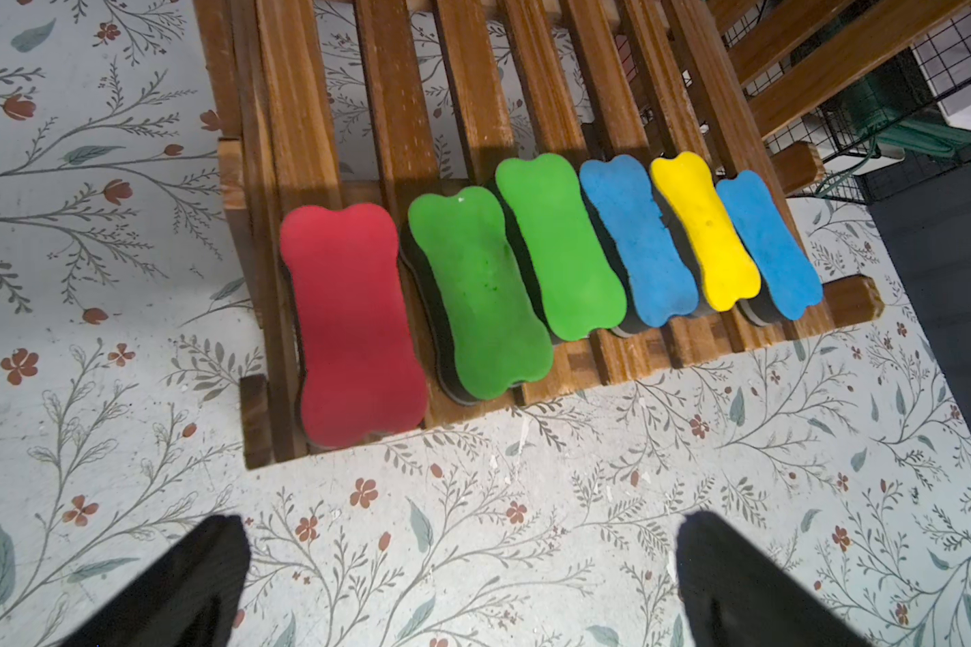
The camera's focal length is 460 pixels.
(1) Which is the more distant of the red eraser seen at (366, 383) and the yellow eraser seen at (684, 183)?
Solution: The yellow eraser.
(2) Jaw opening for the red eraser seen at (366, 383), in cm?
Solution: Approx. 3.2 cm.
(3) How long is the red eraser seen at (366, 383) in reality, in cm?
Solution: Approx. 6.5 cm.
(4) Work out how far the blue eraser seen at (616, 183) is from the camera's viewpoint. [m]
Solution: Approx. 0.194 m.
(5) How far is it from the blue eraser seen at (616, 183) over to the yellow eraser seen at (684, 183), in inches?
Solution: Approx. 1.5 in.
